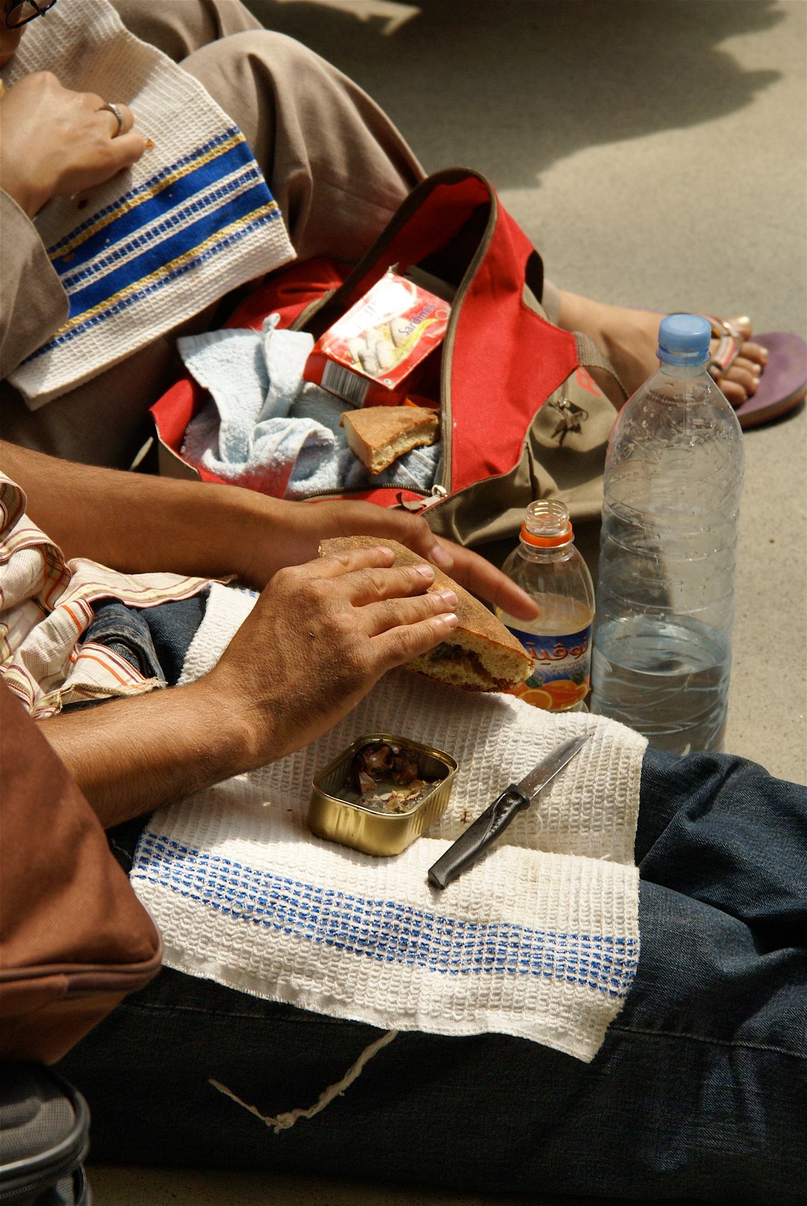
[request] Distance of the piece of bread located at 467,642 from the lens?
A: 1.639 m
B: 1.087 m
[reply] B: 1.087 m
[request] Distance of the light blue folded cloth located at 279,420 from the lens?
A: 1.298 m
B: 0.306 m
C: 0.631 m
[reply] A: 1.298 m
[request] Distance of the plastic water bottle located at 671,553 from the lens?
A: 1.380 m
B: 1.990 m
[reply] A: 1.380 m
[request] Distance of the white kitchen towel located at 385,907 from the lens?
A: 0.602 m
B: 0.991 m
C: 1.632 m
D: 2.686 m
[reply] B: 0.991 m
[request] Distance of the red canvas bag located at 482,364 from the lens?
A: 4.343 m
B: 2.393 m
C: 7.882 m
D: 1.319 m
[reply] D: 1.319 m
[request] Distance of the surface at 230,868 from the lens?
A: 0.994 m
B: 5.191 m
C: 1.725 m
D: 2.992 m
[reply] A: 0.994 m
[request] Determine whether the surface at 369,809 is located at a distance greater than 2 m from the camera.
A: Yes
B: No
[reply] B: No
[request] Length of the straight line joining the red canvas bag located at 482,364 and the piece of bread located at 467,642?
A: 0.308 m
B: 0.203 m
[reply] A: 0.308 m
